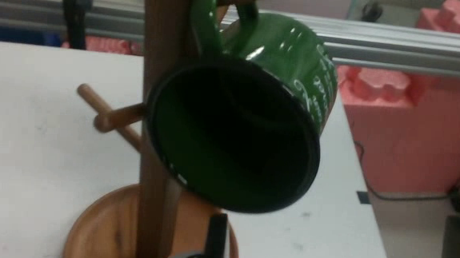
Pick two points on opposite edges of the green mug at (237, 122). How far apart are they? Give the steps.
True span ≈ 10.8 cm
Endpoints: (203, 197), (287, 17)
Span in pixels = sqrt((287 - 203)^2 + (197 - 17)^2) = 199 px
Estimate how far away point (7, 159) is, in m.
0.495
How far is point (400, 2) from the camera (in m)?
2.129
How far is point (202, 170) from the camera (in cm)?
27.7
